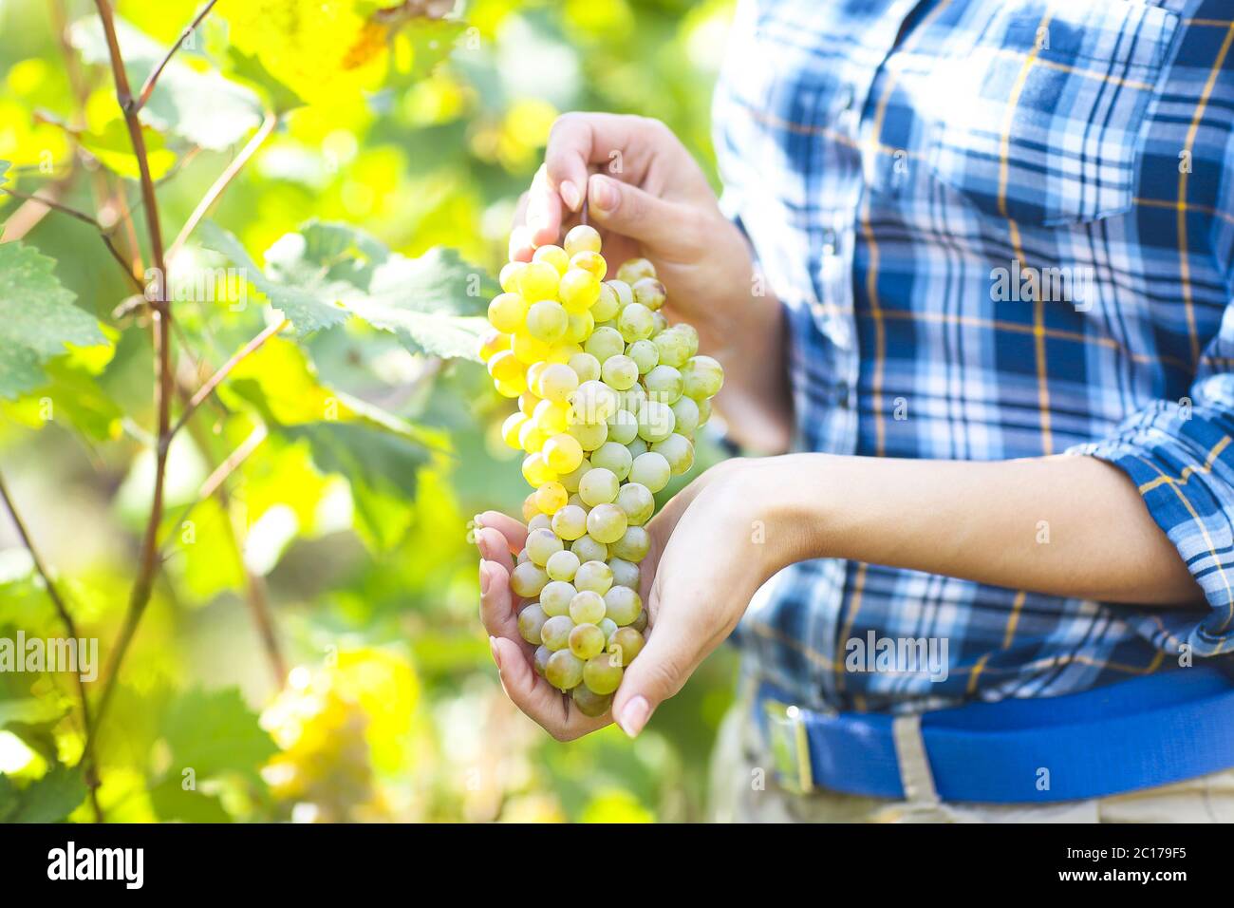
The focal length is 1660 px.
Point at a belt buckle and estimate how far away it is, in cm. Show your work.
Pixel: (789, 747)
Edges: (777, 701), (801, 793)
Span in the image = √((801 - 777)² + (793 - 701)²) = 95 px
Real span ≈ 4.8 cm
Distance from the camera = focal length · real span / span in the image = 1660 · 4.8 / 95 = 83.9 cm
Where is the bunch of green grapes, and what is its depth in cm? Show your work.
Pixel: (591, 447)
Edges: (588, 714), (591, 229)
Span in the image = √((591 - 588)² + (714 - 229)²) = 485 px
Real span ≈ 19.4 cm
Distance from the camera = focal length · real span / span in the image = 1660 · 19.4 / 485 = 66.4 cm
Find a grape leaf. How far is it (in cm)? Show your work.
Pixel: (368, 286)
Edges: (205, 243), (484, 320)
Span in the image = √((484 - 205)² + (320 - 243)²) = 289 px
Real span ≈ 12.9 cm
Distance from the camera = focal length · real span / span in the image = 1660 · 12.9 / 289 = 74.1 cm
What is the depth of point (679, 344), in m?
0.691
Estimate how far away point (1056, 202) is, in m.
0.734
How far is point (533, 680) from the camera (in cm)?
65.6
